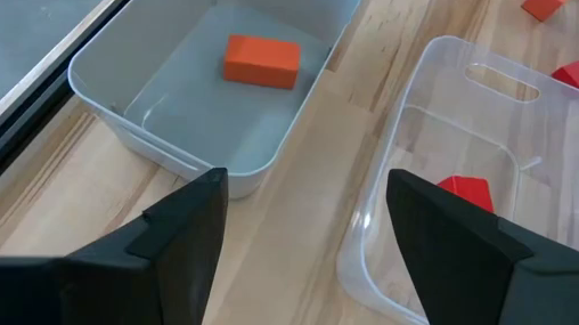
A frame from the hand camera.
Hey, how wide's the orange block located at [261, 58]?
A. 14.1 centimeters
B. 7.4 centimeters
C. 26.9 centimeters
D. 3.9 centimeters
D. 3.9 centimeters
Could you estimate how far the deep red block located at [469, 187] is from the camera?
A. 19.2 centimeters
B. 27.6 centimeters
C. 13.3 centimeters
B. 27.6 centimeters
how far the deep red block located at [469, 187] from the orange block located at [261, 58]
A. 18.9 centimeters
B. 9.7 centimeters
A. 18.9 centimeters
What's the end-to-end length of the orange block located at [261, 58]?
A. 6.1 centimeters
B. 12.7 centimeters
A. 6.1 centimeters
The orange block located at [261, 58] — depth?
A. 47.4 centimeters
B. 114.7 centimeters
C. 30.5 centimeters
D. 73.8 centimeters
C. 30.5 centimeters
